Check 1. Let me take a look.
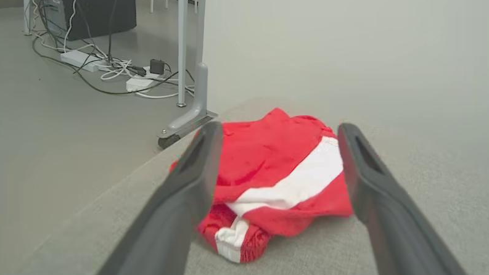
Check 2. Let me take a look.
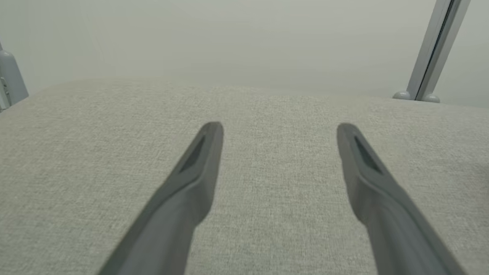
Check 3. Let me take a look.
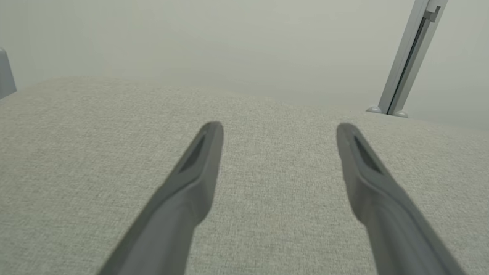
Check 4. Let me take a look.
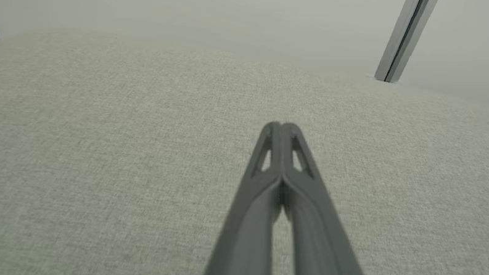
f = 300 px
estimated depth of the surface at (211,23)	699 millimetres
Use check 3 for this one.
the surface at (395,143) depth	351 millimetres
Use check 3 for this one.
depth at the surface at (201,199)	87 millimetres
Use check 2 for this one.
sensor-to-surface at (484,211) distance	212 millimetres
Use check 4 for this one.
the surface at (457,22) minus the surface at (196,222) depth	392 millimetres
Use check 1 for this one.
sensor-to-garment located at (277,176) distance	287 millimetres
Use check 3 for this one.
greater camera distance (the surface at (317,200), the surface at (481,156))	the surface at (481,156)
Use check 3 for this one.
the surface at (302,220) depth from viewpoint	245 millimetres
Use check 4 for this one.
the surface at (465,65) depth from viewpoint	648 millimetres
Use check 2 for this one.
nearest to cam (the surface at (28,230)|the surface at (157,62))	the surface at (28,230)
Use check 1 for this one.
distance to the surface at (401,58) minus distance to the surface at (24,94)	-626 millimetres
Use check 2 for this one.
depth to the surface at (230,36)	661 millimetres
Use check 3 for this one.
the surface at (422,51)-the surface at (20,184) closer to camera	the surface at (20,184)
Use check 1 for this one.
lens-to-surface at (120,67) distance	1556 millimetres
